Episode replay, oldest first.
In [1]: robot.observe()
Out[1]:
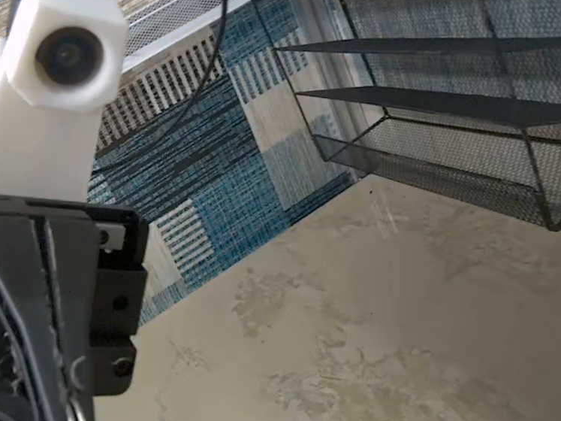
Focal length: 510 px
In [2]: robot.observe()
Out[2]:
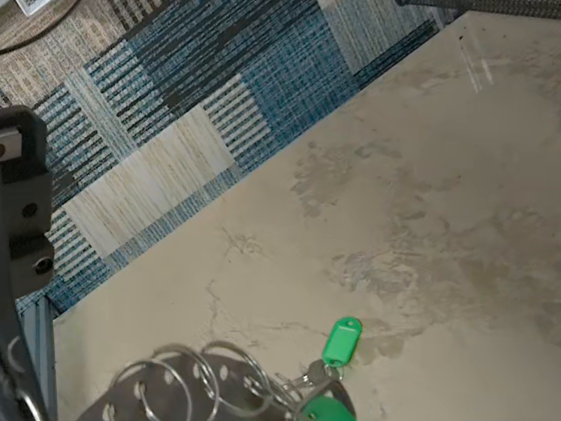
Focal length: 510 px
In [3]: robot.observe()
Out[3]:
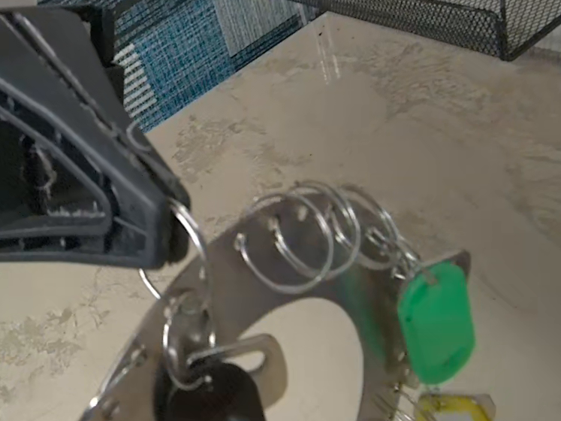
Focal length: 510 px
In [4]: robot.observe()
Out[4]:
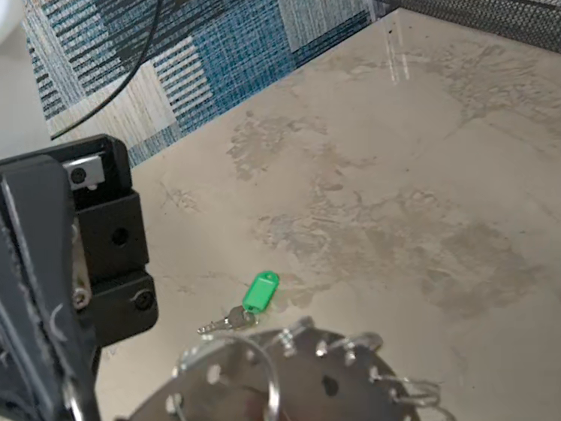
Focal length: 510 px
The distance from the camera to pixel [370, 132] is 64.5 cm.
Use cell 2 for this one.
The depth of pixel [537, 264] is 47.6 cm.
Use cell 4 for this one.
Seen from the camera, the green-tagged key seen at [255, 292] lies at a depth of 51.4 cm.
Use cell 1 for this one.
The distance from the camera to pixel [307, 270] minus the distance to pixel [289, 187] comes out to -16.9 cm.
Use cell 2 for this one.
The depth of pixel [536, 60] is 65.5 cm.
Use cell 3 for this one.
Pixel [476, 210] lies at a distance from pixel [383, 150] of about 11.0 cm.
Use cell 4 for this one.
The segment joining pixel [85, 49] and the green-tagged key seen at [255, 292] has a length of 41.0 cm.
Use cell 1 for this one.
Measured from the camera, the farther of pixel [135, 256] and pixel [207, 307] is pixel [207, 307].
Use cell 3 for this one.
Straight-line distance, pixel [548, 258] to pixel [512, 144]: 12.5 cm.
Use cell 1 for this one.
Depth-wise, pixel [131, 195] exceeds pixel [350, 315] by 11.3 cm.
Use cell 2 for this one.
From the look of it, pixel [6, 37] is 58.3 cm from the camera.
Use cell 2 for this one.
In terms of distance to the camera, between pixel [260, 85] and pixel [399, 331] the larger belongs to pixel [260, 85].
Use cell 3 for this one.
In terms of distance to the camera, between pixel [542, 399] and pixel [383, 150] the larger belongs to pixel [383, 150].
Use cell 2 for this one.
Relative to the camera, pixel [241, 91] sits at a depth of 76.5 cm.
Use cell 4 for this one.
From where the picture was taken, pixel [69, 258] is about 12.1 cm away.
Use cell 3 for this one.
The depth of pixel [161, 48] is 75.9 cm.
